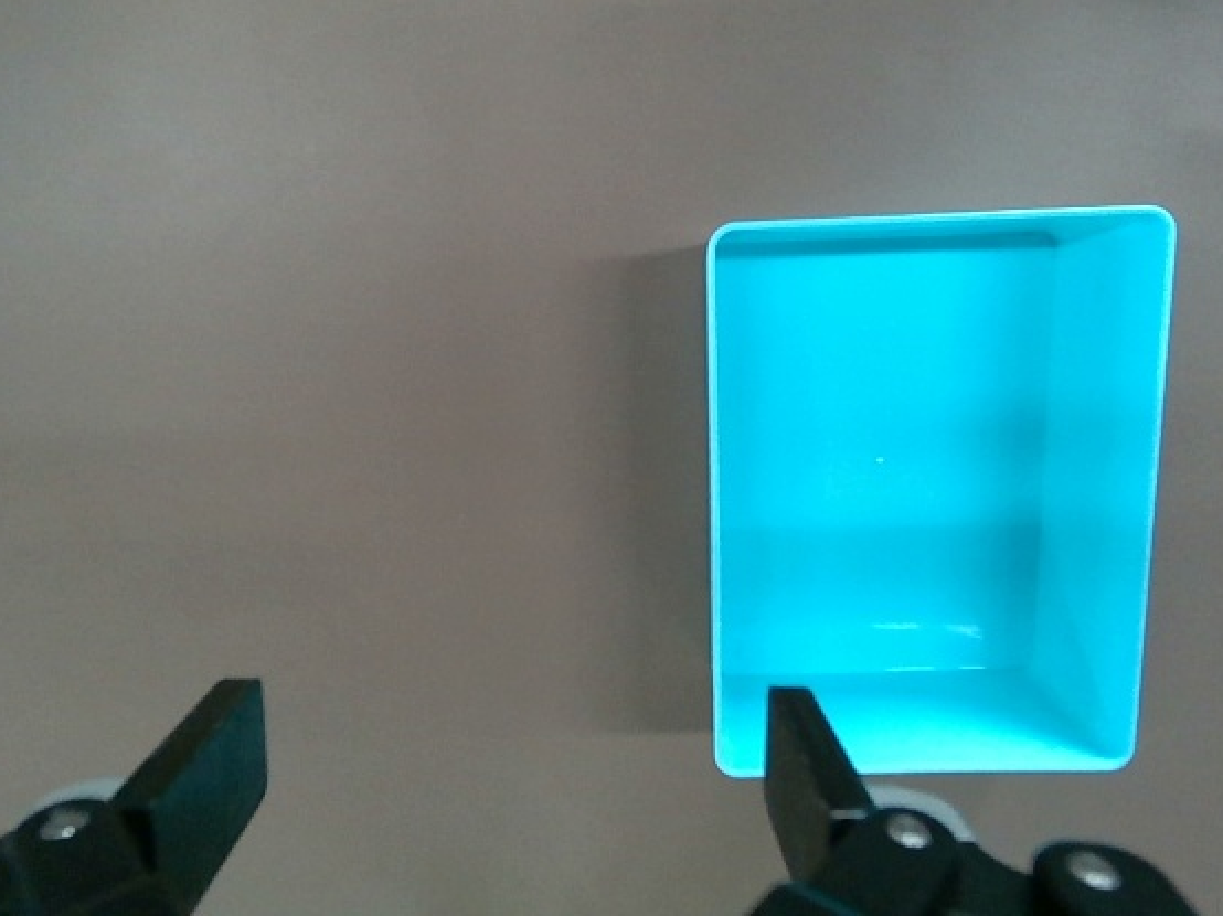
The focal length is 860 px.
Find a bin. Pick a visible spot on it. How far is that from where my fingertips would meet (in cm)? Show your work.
Where the fingertips would meet: at (522, 700), depth ≈ 16.4 cm
Bin: at (937, 221), depth ≈ 43.5 cm
Ahead = object depth − fingertip depth = 43.5 − 16.4 = 27.1 cm
Right of the fingertips ≈ 19.4 cm
Down from the fingertips ≈ -14.6 cm
Distance = √(ahead² + right² + down²) = √(27.1² + 19.4² + (-14.6)²) = 36.4 cm
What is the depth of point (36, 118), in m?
0.54
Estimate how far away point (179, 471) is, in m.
0.58
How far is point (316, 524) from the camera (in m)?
0.58
